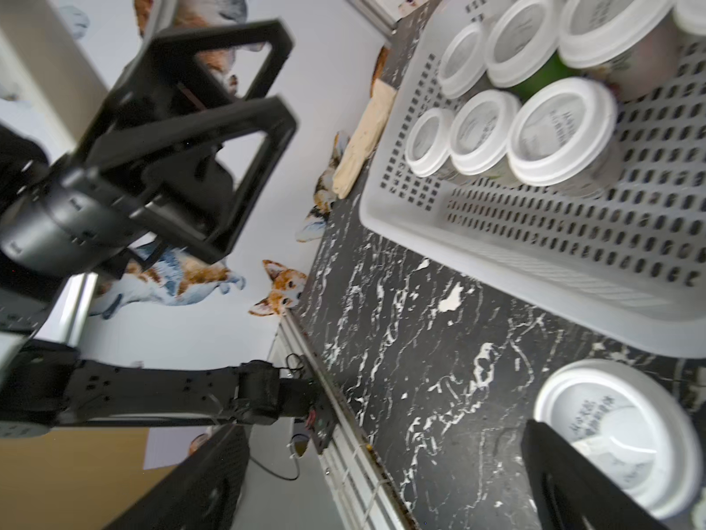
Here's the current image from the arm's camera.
To get to the yogurt cup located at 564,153, what vertical direction in the photo does the white lattice basket located at 681,263 need to move in?
(A) up (B) down
-> A
If we want the gripper farther from the white lattice basket located at 681,263, do we nudge it right or left?
(A) right (B) left
-> B
Seen from the wrist camera, is moving the white lattice basket located at 681,263 toward the yogurt cup a move to the right or to the left?
(A) left (B) right
-> A
